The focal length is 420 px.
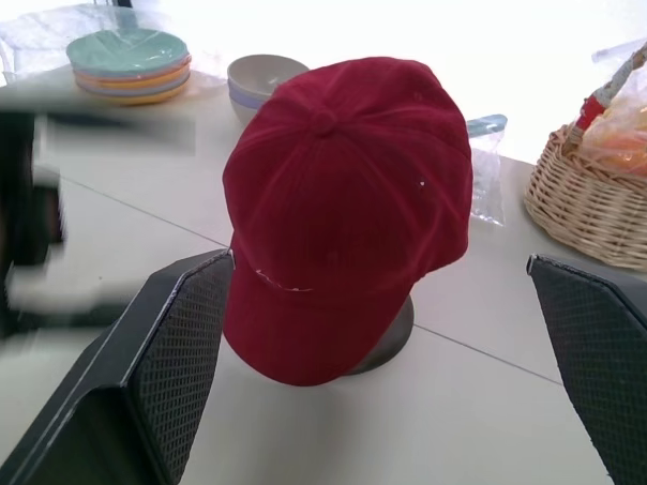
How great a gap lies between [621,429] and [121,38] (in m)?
0.829

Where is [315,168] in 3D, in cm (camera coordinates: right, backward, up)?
(-0.3, -16.8, 2.9)

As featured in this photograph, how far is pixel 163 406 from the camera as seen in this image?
6.4 centimetres

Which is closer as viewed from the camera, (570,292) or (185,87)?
(570,292)

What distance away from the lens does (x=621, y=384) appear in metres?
0.070

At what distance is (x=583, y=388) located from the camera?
0.264ft

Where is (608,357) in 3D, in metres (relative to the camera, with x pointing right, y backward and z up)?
(0.049, -0.073, -0.020)

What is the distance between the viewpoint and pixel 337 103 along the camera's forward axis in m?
0.181

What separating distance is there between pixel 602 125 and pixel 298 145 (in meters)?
0.402

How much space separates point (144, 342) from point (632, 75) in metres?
0.519

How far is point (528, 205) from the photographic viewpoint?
1.729 feet

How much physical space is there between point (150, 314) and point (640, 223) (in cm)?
49.9

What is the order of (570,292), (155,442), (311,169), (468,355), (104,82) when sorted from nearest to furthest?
(155,442)
(570,292)
(311,169)
(468,355)
(104,82)

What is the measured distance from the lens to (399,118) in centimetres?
17.4

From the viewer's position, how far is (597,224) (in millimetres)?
444

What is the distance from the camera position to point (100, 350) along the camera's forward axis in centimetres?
6.2

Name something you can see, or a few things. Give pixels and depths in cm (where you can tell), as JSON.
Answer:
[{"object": "hat stand", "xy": [389, 335]}, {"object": "wicker basket", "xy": [595, 205], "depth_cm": 43.5}, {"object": "cap", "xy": [343, 200]}]

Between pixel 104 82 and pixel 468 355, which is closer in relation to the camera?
pixel 468 355
